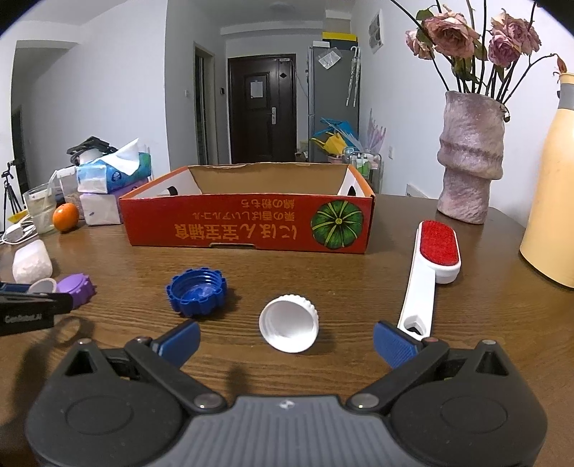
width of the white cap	4.2 cm
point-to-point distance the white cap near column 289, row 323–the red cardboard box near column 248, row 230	15.6 cm
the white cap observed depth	18.2 cm
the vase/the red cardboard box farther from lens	The vase
